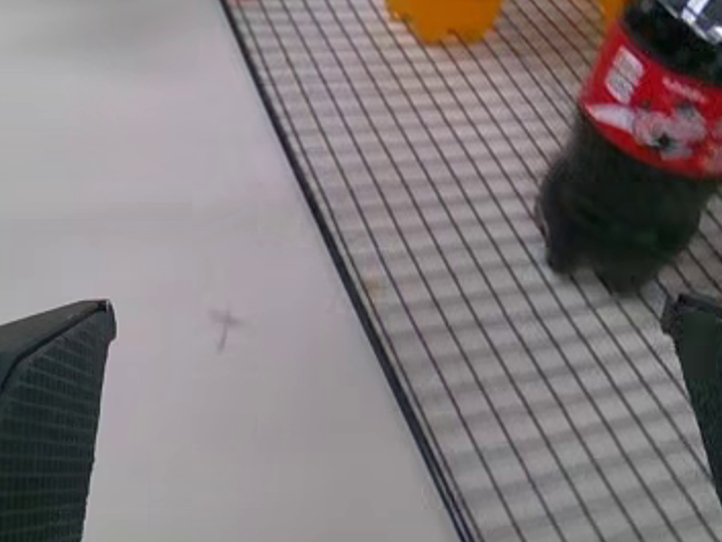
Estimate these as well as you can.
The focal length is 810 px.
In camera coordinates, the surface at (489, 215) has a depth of 34.3 centimeters.
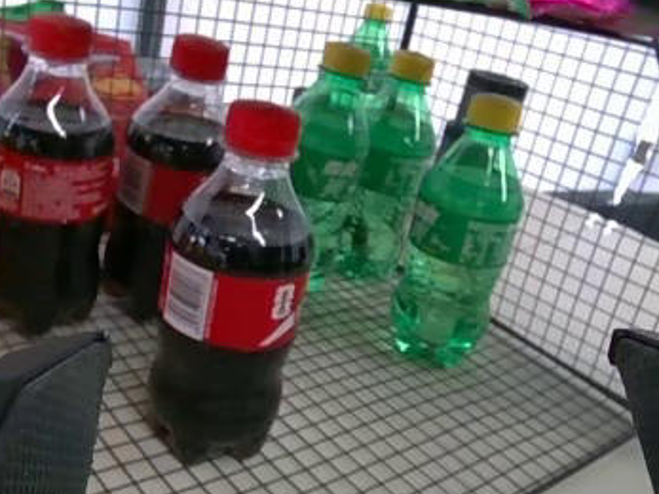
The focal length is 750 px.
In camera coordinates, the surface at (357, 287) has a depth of 52.3 centimeters.
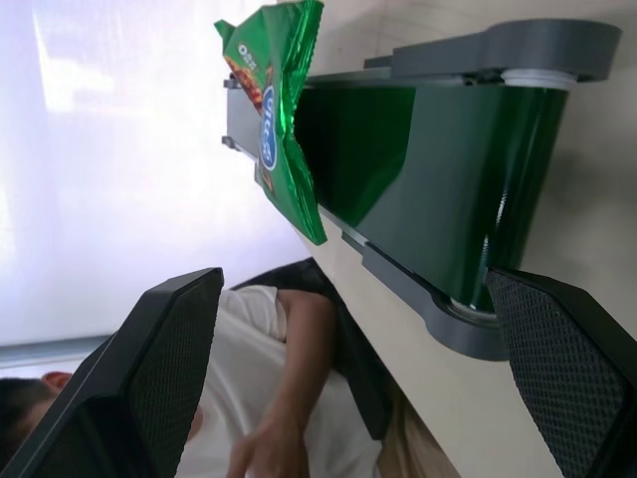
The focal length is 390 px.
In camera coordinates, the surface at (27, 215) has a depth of 84.9 centimeters.
